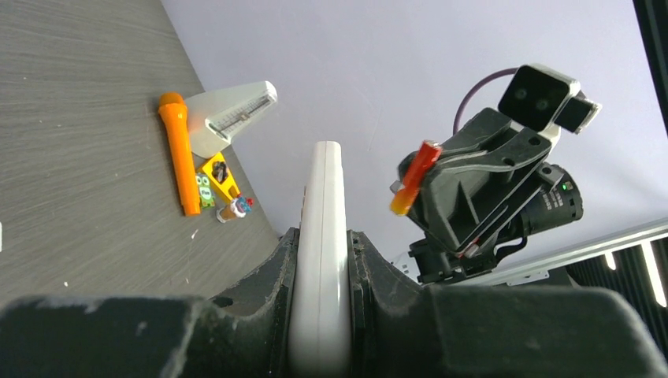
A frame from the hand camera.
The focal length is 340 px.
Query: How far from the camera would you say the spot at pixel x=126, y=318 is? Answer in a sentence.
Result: Judging by eye, the spot at pixel x=126, y=318 is 0.032 m from the camera.
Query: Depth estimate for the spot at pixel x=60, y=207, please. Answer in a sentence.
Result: From the viewpoint of this photo, the spot at pixel x=60, y=207 is 0.401 m away.
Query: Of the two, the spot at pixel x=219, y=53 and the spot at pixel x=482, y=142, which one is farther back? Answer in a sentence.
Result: Checking the spot at pixel x=219, y=53 against the spot at pixel x=482, y=142, the farther from the camera turns out to be the spot at pixel x=219, y=53.
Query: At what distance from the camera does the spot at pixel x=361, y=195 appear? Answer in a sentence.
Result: From where the picture was taken, the spot at pixel x=361, y=195 is about 0.878 m away.
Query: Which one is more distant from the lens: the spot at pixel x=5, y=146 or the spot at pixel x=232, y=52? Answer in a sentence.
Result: Of the pair the spot at pixel x=5, y=146 and the spot at pixel x=232, y=52, the one farther out is the spot at pixel x=232, y=52.
